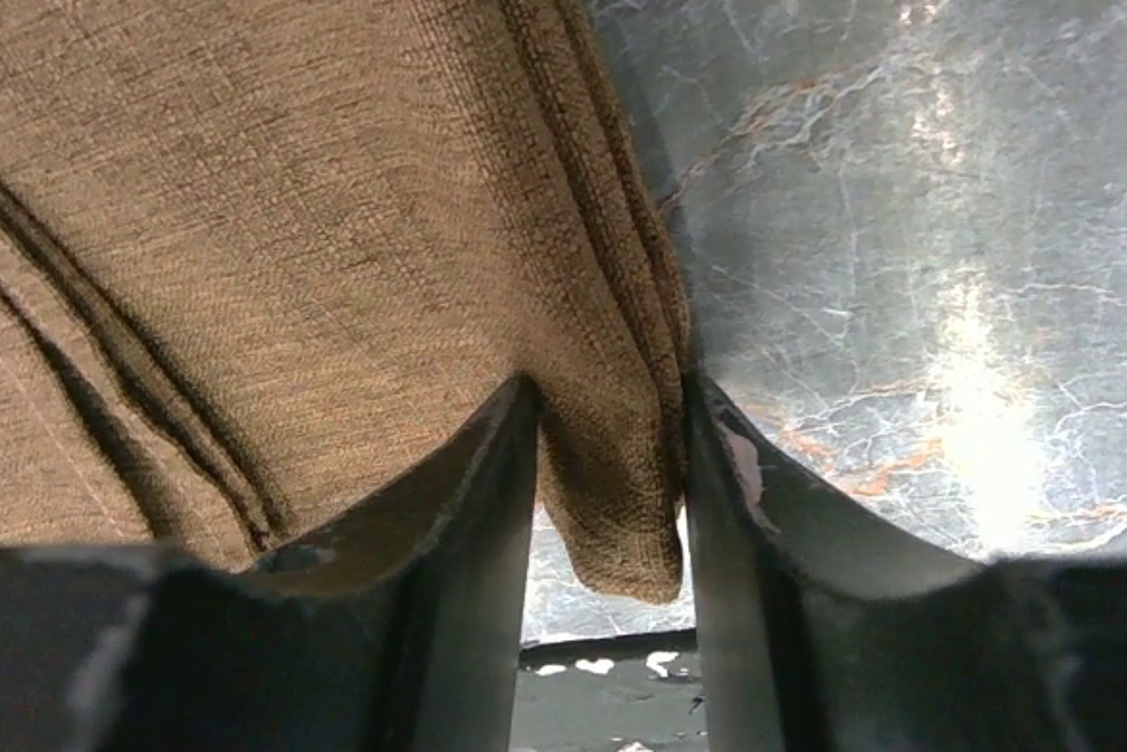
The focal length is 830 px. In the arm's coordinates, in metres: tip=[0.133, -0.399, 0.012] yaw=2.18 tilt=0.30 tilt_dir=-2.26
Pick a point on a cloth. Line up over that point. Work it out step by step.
Cloth: at (216, 189)
Where the gripper would land: (606, 397)
Gap right in the picture ≈ -0.059 m
Gap up in the picture ≈ 0.041 m
Picture right, in the arm's axes = (cos(yaw), sin(yaw)) = (cos(2.18), sin(2.18)) = (-0.572, 0.820)
Picture up, in the arm's axes = (-sin(yaw), cos(yaw)) = (-0.820, -0.572)
Move = gap right × picture right + gap up × picture up = -0.059 × (-0.572, 0.820) + 0.041 × (-0.820, -0.572) = (0.000, -0.072) m
Goal = tip + move = (0.133, -0.399) + (0.000, -0.072) = (0.133, -0.471) m
Length of the move = √(0.000² + (-0.072)²) = 0.072 m
Lined up before the move (within 0.02 m)? 0.072 ≥ 0.02, so no
